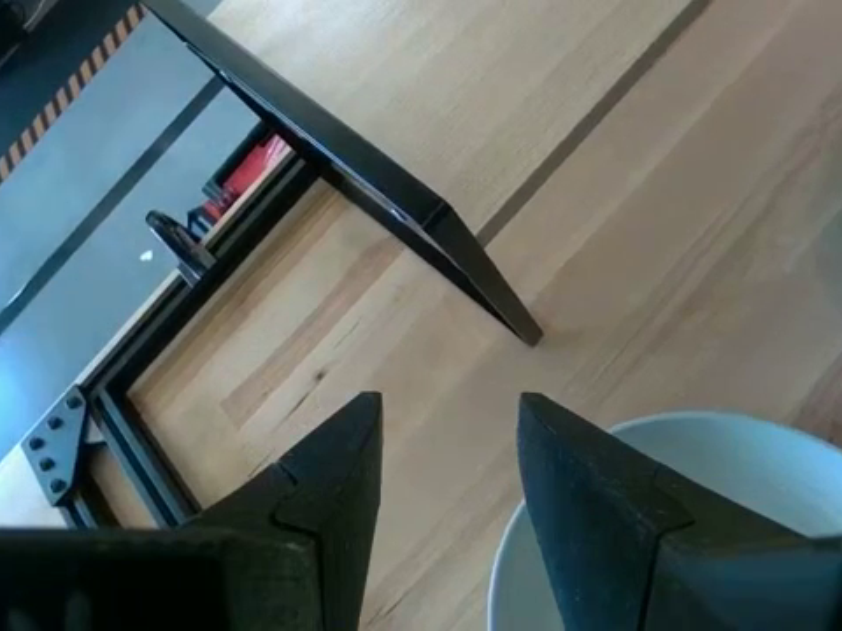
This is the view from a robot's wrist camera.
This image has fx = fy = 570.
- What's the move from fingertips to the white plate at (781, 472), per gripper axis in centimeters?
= right 16.3, down 9.9, forward 12.4
